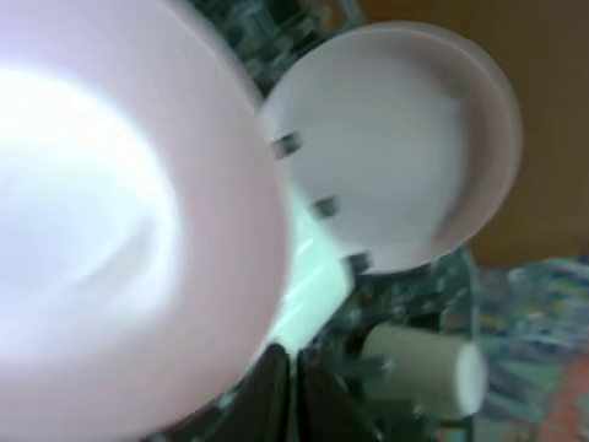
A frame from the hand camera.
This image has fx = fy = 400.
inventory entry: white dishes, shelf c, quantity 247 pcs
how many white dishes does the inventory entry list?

the entry lists 247 pcs of white dishes.

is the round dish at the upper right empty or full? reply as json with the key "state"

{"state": "empty"}

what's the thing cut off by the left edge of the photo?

it's a big, pale pinkish-white round dish, blurry and close to the camera.

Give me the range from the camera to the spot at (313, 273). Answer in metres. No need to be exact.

Around 0.21 metres

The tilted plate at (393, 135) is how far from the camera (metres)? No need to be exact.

Around 0.32 metres

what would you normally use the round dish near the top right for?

serving or holding food

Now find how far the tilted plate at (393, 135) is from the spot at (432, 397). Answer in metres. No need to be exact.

Around 0.21 metres

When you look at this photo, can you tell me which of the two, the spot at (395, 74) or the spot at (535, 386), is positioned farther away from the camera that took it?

The spot at (535, 386)

